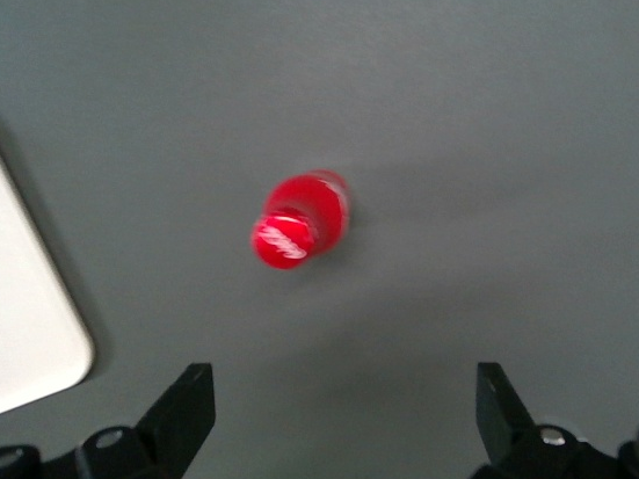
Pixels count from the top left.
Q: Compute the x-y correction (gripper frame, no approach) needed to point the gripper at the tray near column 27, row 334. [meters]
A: 0.295 to the left, 0.081 down
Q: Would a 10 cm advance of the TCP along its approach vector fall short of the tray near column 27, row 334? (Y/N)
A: Y.
